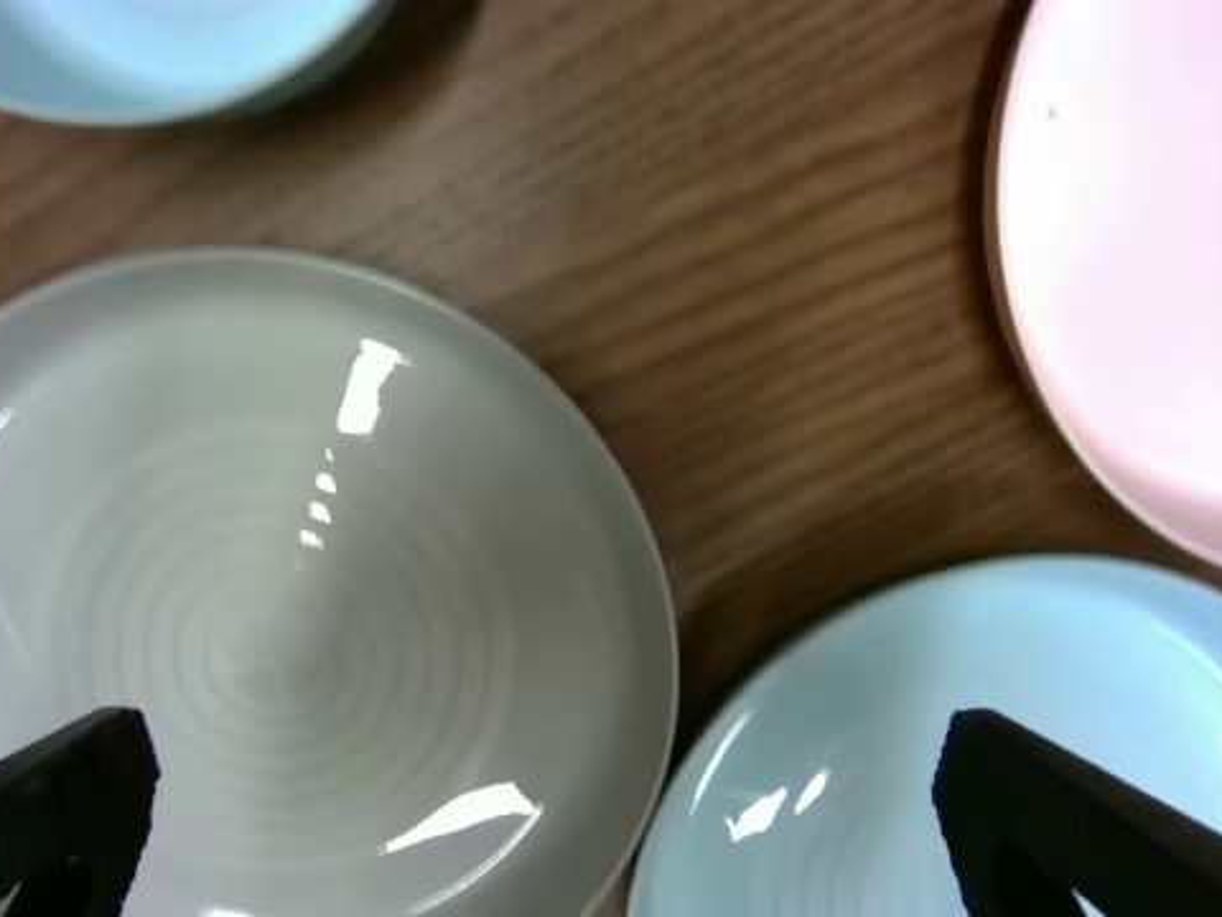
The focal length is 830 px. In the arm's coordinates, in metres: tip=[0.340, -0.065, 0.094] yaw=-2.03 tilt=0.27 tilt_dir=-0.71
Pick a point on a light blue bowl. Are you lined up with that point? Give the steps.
Light blue bowl: at (72, 62)
Going straight down, the gripper lands at: (504, 530)
Error right in the picture ≈ -0.091 m
Error up in the picture ≈ 0.102 m
Picture right, in the arm's axes = (cos(yaw), sin(yaw)) = (cos(-2.03), sin(-2.03)) = (-0.443, -0.896)
Picture up, in the arm's axes = (-sin(yaw), cos(yaw)) = (0.896, -0.443)
Move = error right × picture right + error up × picture up = -0.091 × (-0.443, -0.896) + 0.102 × (0.896, -0.443) = (0.132, 0.036) m
New position = tip + move = (0.340, -0.065) + (0.132, 0.036) = (0.472, -0.029) m
Distance to move = √(0.132² + 0.036²) = 0.137 m
Lined up (within 0.02 m)? 0.137 ≥ 0.02, so no
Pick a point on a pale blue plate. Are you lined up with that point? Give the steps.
Pale blue plate: at (1090, 645)
Going straight down, the gripper lands at: (504, 530)
Error right in the picture ≈ 0.146 m
Error up in the picture ≈ -0.031 m
Picture right, in the arm's axes = (cos(yaw), sin(yaw)) = (cos(-2.03), sin(-2.03)) = (-0.443, -0.896)
Picture up, in the arm's axes = (-sin(yaw), cos(yaw)) = (0.896, -0.443)
Move = error right × picture right + error up × picture up = 0.146 × (-0.443, -0.896) + (-0.031) × (0.896, -0.443) = (-0.092, -0.117) m
New position = tip + move = (0.340, -0.065) + (-0.092, -0.117) = (0.248, -0.182) m
Distance to move = √((-0.092)² + (-0.117)²) = 0.149 m
Lined up (within 0.02 m)? 0.149 ≥ 0.02, so no
